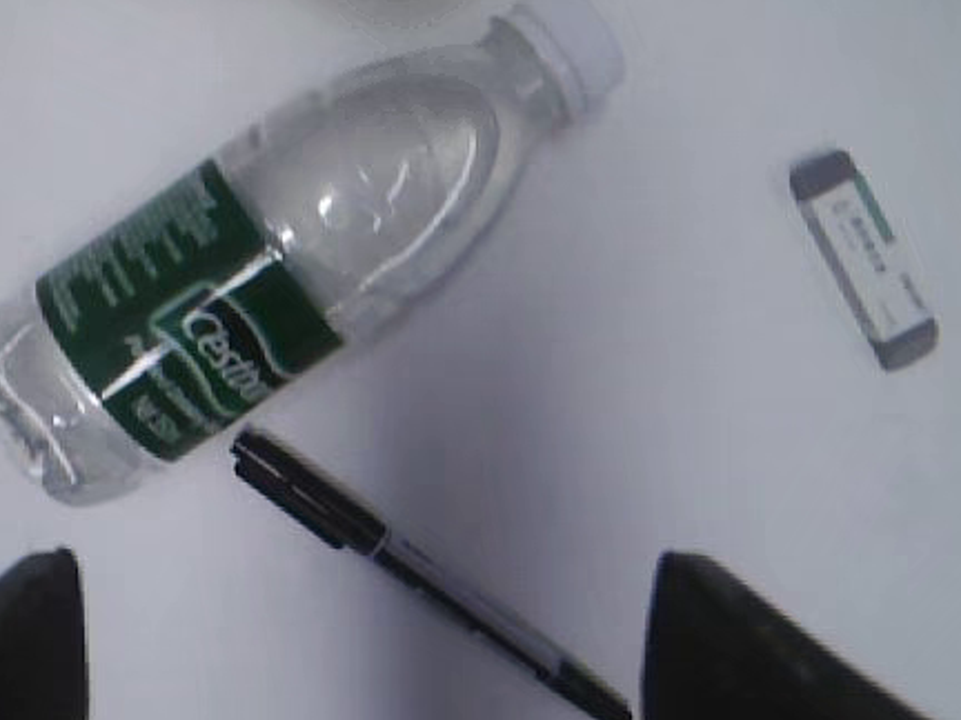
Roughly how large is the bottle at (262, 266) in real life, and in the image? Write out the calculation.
True size ≈ 17.5 cm
Edges: (7, 448), (604, 25)
Apparent size = √((604 − 7)² + (448 − 25)²) = 732 px
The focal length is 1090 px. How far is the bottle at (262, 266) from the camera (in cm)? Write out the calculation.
Depth = focal length × true size ÷ apparent size = 1090 × 17.5 ÷ 732 = 26.1 cm
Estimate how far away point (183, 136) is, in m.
0.30
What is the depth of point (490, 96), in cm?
25.5
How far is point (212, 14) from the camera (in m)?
0.29
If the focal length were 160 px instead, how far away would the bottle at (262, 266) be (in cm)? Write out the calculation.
Depth = focal length × true size ÷ apparent size = 160 × 17.5 ÷ 732 = 3.8 cm
